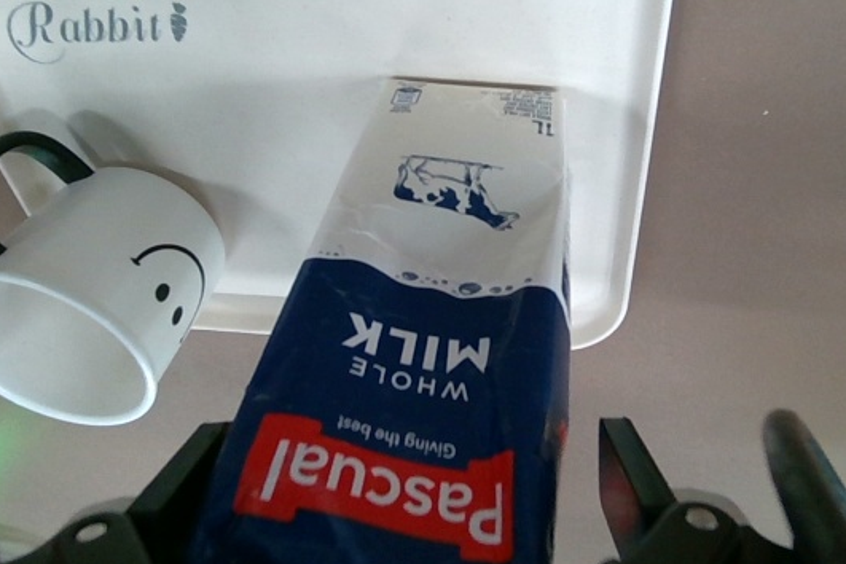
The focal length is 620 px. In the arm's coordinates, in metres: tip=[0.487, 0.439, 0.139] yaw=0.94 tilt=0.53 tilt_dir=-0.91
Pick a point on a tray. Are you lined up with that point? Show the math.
Tray: at (215, 47)
Where the gripper would land: (478, 158)
Error right in the image ≈ -0.111 m
Error up in the image ≈ 0.047 m
Image right, in the arm's axes = (cos(yaw), sin(yaw)) = (cos(0.94), sin(0.94)) = (0.590, 0.808)
Image up, in the arm's axes = (-sin(yaw), cos(yaw)) = (-0.808, 0.590)
Move = error right · image right + error up · image up = -0.111 · (0.590, 0.808) + 0.047 · (-0.808, 0.590) = (-0.103, -0.062) m
Target = tip + move = (0.487, 0.439) + (-0.103, -0.062) = (0.384, 0.377) m
Distance to move = √((-0.103)² + (-0.062)²) = 0.120 m
Lined up (within 0.02 m)? 0.120 ≥ 0.02, so no
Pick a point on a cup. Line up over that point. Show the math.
Cup: at (91, 258)
Where the gripper would land: (478, 158)
Error right in the image ≈ -0.148 m
Error up in the image ≈ -0.018 m
Image right, in the arm's axes = (cos(yaw), sin(yaw)) = (cos(0.94), sin(0.94)) = (0.590, 0.808)
Image up, in the arm's axes = (-sin(yaw), cos(yaw)) = (-0.808, 0.590)
Move = error right · image right + error up · image up = -0.148 · (0.590, 0.808) + (-0.018) · (-0.808, 0.590) = (-0.073, -0.130) m
Target = tip + move = (0.487, 0.439) + (-0.073, -0.130) = (0.414, 0.309) m
Distance to move = √((-0.073)² + (-0.130)²) = 0.149 m
Already lined up (within 0.02 m)? 0.149 ≥ 0.02, so no
